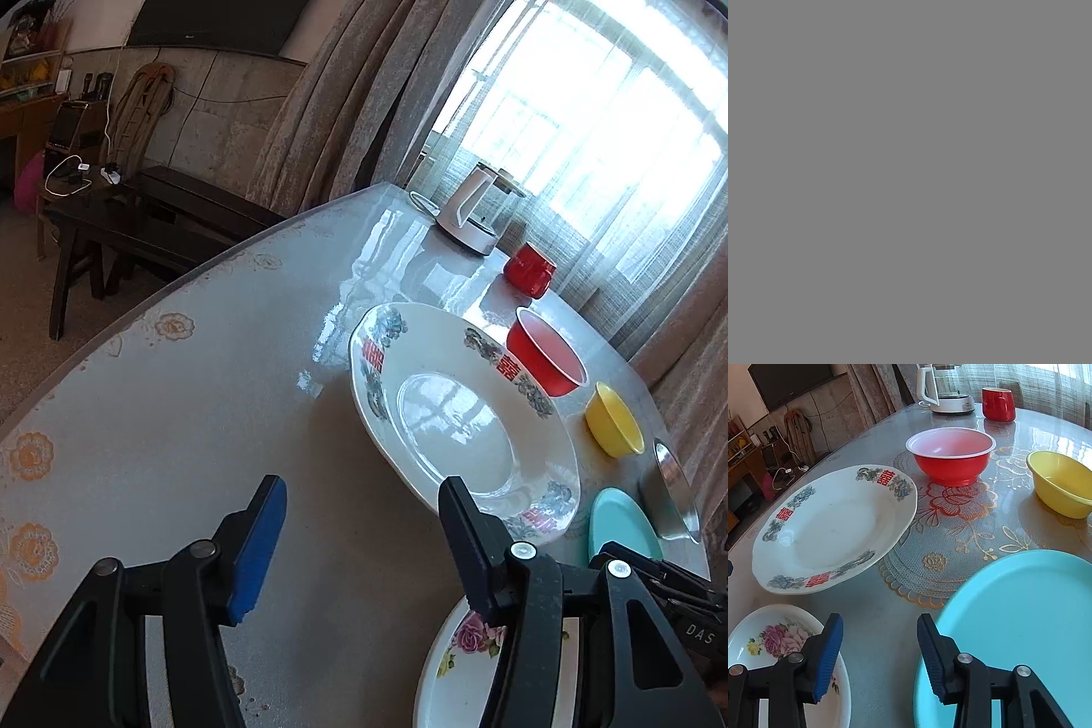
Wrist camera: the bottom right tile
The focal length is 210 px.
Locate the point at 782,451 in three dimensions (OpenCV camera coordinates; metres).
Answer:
(-1.236, -1.003, 1.648)

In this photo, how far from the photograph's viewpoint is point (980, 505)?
8.96 inches

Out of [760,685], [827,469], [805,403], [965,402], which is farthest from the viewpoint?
[805,403]

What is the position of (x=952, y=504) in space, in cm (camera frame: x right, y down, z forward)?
(5.0, -4.9, 23.6)

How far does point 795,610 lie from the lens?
140 mm

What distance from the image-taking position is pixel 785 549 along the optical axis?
8.42 inches

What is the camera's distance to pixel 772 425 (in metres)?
1.528

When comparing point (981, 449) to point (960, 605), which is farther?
point (981, 449)

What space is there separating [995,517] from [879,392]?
111.0cm

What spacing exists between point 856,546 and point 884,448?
275mm

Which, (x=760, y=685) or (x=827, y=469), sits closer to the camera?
(x=760, y=685)

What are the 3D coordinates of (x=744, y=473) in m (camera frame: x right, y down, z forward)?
(-1.926, -0.935, 1.776)

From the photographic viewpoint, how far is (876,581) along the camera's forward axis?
18.4 cm

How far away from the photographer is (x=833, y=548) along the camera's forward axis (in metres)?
0.210

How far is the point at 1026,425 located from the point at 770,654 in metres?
0.656

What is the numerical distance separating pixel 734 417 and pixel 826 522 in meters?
3.068

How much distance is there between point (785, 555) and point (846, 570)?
0.108m

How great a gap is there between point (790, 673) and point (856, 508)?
214 mm

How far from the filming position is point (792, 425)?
139.3 centimetres

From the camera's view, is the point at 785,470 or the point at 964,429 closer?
the point at 964,429

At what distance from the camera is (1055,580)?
14.8 cm

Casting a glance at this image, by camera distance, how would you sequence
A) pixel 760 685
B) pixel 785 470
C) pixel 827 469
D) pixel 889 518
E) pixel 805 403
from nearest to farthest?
pixel 760 685 < pixel 889 518 < pixel 827 469 < pixel 805 403 < pixel 785 470

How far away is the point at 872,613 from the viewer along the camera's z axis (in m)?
0.163
